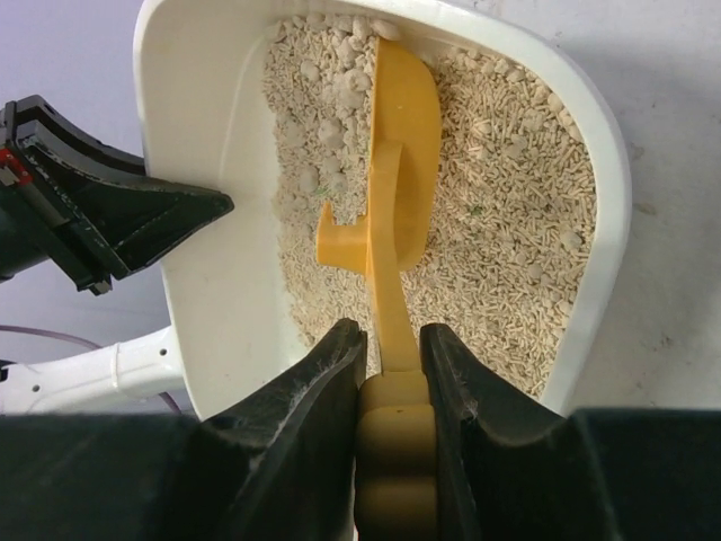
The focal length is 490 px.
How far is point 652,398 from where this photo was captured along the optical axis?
190mm

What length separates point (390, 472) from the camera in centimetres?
9.0

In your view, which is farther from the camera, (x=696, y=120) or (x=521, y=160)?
(x=521, y=160)

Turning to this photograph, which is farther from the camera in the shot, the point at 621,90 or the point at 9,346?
the point at 9,346

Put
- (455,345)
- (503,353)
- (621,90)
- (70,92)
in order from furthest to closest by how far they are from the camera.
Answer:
1. (70,92)
2. (503,353)
3. (621,90)
4. (455,345)

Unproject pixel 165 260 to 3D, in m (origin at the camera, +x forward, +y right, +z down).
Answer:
(0.348, -0.134, -0.007)

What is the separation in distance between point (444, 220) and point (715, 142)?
128 millimetres

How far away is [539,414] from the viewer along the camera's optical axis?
76 millimetres

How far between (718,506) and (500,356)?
22.9 centimetres

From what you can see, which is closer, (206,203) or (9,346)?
(206,203)

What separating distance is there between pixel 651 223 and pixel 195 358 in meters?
0.327

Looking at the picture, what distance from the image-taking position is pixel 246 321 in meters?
0.400

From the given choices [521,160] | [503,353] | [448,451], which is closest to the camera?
[448,451]

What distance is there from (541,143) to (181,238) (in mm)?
237

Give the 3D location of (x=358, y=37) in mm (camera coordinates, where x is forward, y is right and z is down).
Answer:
(244, 0, -116)

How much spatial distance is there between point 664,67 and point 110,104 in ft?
2.225

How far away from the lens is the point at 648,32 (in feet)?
0.573

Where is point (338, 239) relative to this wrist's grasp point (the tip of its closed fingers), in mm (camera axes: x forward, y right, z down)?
(91, -20, -33)

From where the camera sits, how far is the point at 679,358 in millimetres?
177

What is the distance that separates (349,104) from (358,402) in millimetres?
204

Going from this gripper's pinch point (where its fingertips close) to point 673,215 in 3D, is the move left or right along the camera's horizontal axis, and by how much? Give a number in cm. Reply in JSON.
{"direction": "right", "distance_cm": 10.6}

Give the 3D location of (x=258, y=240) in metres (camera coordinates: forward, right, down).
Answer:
(0.381, -0.077, -0.023)

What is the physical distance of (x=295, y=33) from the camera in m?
0.281

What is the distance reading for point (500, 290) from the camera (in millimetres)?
241

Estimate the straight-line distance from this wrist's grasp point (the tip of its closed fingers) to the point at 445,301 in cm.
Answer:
12.8

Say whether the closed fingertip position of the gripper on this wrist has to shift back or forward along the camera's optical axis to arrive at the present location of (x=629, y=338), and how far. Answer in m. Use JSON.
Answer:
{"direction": "forward", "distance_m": 0.048}

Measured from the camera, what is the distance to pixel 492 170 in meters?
0.225
